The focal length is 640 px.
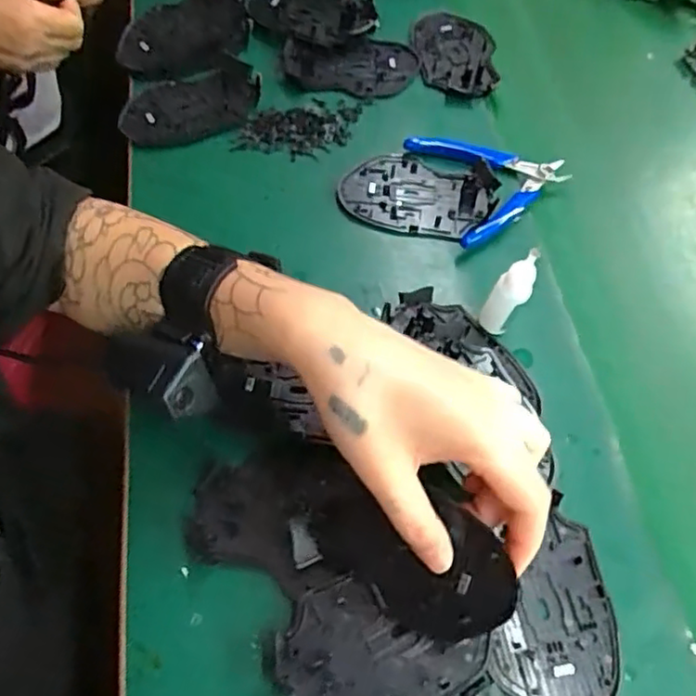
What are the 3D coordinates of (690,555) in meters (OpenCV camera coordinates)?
(0.204, 0.123, 0.382)

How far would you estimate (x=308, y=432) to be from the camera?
1.233 feet

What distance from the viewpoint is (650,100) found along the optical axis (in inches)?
22.72

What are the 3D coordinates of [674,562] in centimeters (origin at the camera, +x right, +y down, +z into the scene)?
(19.2, 12.6, 37.7)

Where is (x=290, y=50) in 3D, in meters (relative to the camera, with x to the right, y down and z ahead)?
(-0.051, -0.260, 0.561)

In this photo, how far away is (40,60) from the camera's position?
563mm

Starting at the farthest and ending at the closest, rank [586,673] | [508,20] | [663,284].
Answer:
[508,20] > [663,284] > [586,673]

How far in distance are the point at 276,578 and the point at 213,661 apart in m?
0.05

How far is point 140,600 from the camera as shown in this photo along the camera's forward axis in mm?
343

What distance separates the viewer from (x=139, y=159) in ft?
1.65

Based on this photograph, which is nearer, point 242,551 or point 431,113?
point 242,551

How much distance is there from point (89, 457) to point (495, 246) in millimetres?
359

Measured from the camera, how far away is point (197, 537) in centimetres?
35.7

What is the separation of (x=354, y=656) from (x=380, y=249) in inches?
10.63

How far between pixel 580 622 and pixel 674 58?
526 millimetres

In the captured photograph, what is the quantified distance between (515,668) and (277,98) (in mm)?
453

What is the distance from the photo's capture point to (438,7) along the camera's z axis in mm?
635

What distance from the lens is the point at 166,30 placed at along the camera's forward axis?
0.56m

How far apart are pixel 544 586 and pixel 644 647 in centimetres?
6.1

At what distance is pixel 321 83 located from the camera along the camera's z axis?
55.6 centimetres

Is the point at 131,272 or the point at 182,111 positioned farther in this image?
the point at 182,111

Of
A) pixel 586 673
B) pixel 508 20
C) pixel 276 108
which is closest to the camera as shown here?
pixel 586 673

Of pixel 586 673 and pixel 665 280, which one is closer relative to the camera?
pixel 586 673
